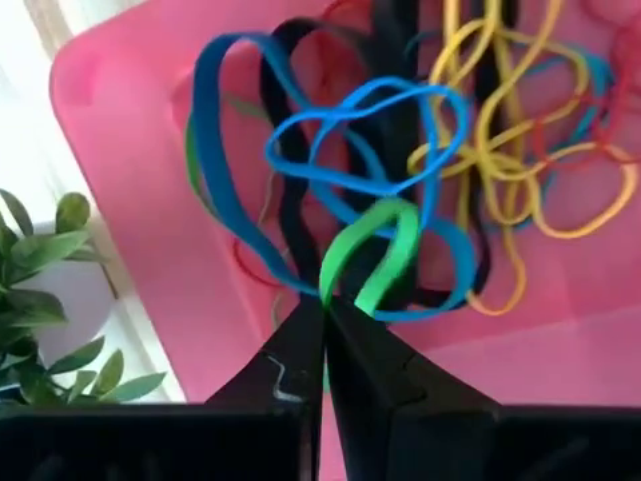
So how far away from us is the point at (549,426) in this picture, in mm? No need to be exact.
36mm, roughly.

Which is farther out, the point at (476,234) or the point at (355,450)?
The point at (476,234) is farther.

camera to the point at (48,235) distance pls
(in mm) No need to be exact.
Depth: 161mm.

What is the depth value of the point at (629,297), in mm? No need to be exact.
The point at (629,297) sits about 197mm away.

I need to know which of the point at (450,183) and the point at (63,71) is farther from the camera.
It's the point at (450,183).

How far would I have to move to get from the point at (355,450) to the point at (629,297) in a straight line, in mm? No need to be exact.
About 176mm.

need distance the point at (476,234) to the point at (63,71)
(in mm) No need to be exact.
My estimate is 174mm.

